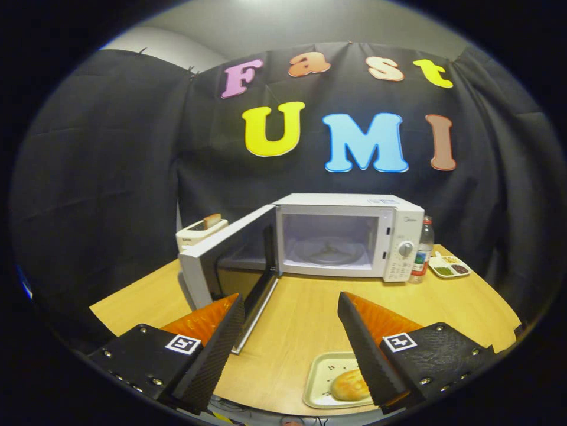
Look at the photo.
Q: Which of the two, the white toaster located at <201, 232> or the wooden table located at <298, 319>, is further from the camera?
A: white toaster
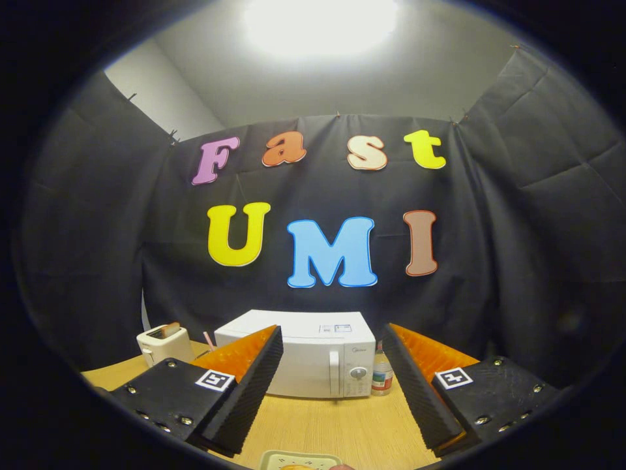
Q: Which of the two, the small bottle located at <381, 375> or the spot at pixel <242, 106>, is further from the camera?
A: spot at pixel <242, 106>
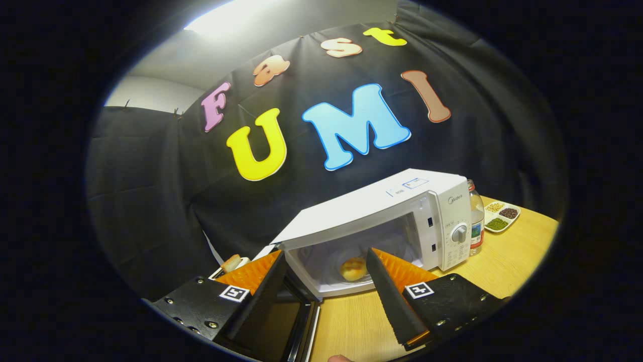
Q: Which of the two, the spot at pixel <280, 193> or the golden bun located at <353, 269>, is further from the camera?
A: spot at pixel <280, 193>
